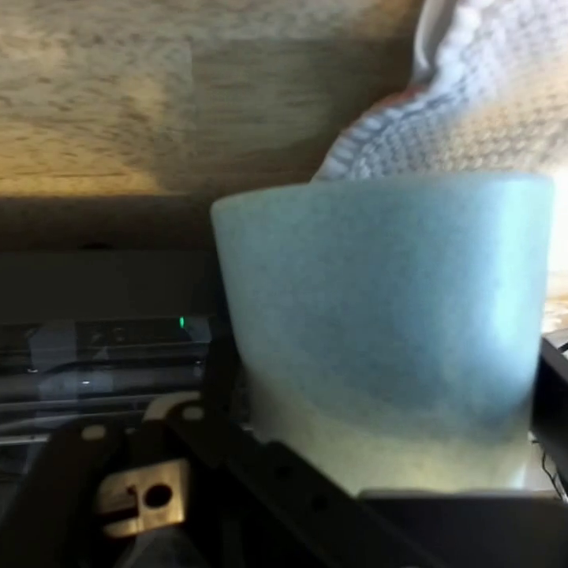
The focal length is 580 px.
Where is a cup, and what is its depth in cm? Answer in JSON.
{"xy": [386, 292], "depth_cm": 11.1}
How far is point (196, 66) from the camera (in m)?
0.153
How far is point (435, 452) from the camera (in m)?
0.121
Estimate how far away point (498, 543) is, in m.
0.085
